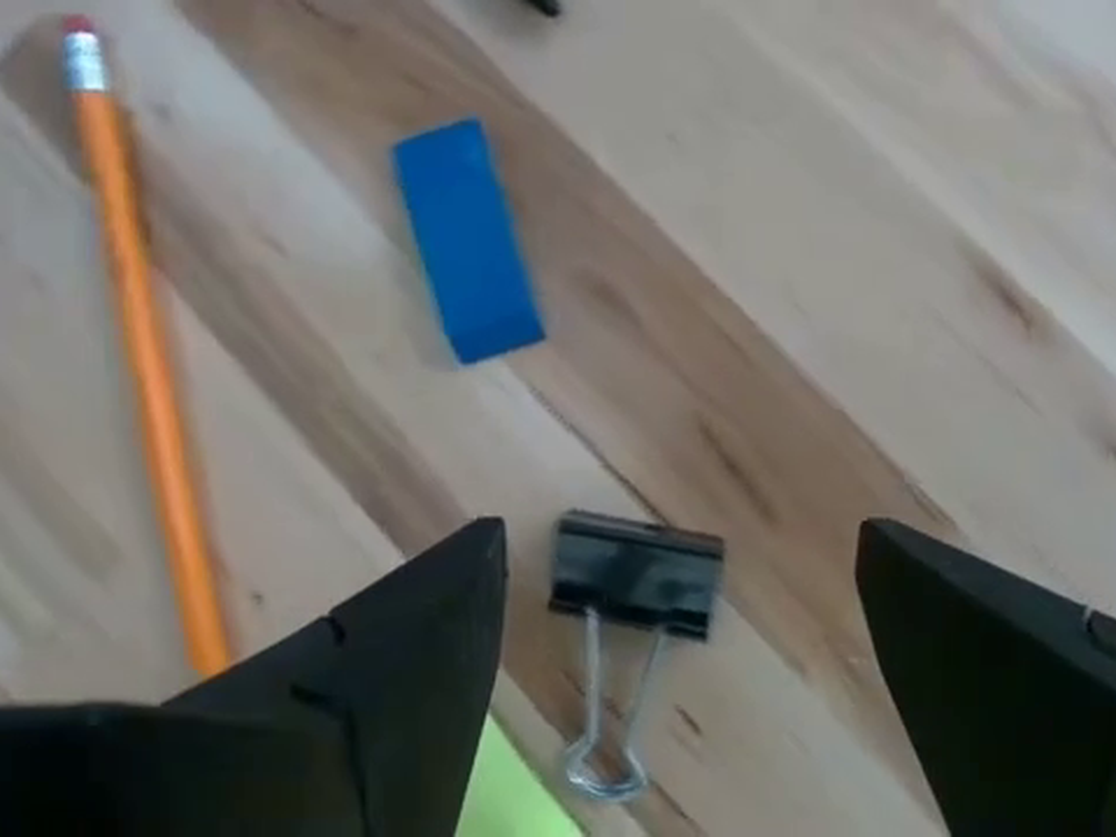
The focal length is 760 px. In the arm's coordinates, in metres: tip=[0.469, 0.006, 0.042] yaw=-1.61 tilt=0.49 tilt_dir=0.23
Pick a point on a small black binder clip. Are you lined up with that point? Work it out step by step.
Small black binder clip: pixel (635, 577)
Spot straight below the gripper: (704, 537)
Gap right in the image ≈ -0.014 m
Gap up in the image ≈ -0.008 m
Image right, in the arm's axes = (cos(yaw), sin(yaw)) = (cos(-1.61), sin(-1.61)) = (-0.039, -0.999)
Image up, in the arm's axes = (-sin(yaw), cos(yaw)) = (0.999, -0.039)
Move = gap right · image right + gap up · image up = -0.014 · (-0.039, -0.999) + (-0.008) · (0.999, -0.039) = (-0.007, 0.014) m
New position = tip + move = (0.469, 0.006) + (-0.007, 0.014) = (0.462, 0.020) m
Distance to move = √((-0.007)² + 0.014²) = 0.016 m
Lined up (within 0.02 m)? 0.016 < 0.02, so yes
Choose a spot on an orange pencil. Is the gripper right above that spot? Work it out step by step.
Orange pencil: pixel (145, 356)
Spot straight below the gripper: (704, 537)
Gap right in the image ≈ -0.124 m
Gap up in the image ≈ 0.038 m
Image right, in the arm's axes = (cos(yaw), sin(yaw)) = (cos(-1.61), sin(-1.61)) = (-0.039, -0.999)
Image up, in the arm's axes = (-sin(yaw), cos(yaw)) = (0.999, -0.039)
Move = gap right · image right + gap up · image up = -0.124 · (-0.039, -0.999) + 0.038 · (0.999, -0.039) = (0.043, 0.122) m
New position = tip + move = (0.469, 0.006) + (0.043, 0.122) = (0.512, 0.128) m
Distance to move = √(0.043² + 0.122²) = 0.129 m
Lined up (within 0.02 m)? 0.129 ≥ 0.02, so no
